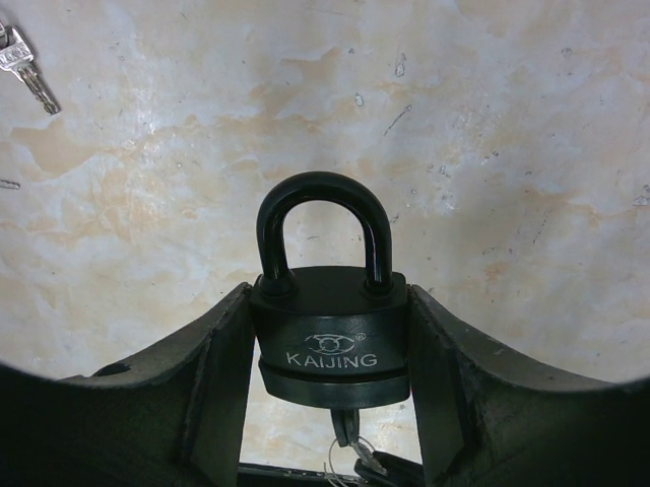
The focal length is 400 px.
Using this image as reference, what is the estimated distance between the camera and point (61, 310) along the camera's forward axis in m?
0.261

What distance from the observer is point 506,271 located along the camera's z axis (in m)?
0.241

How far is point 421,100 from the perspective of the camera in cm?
19.9

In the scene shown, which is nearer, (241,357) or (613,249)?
(241,357)

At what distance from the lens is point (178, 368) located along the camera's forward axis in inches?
3.00

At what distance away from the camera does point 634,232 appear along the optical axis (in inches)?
8.95

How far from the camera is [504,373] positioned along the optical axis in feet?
0.233

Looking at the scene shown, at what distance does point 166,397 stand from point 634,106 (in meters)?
0.243

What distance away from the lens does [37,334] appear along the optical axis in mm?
270

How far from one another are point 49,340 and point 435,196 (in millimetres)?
275

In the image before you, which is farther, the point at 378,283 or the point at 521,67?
the point at 521,67

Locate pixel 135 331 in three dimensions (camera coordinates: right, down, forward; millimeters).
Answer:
(-132, 59, 267)

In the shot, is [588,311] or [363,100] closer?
[363,100]

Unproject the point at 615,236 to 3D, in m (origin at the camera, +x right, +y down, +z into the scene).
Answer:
(0.166, -0.004, 0.229)

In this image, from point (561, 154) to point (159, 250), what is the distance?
234 millimetres

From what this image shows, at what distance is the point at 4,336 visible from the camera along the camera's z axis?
272 millimetres

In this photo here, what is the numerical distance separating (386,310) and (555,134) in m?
0.150

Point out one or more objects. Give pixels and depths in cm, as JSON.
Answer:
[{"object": "loose silver key", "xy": [25, 66], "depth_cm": 19.5}, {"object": "black padlock", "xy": [330, 335], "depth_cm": 12.4}]
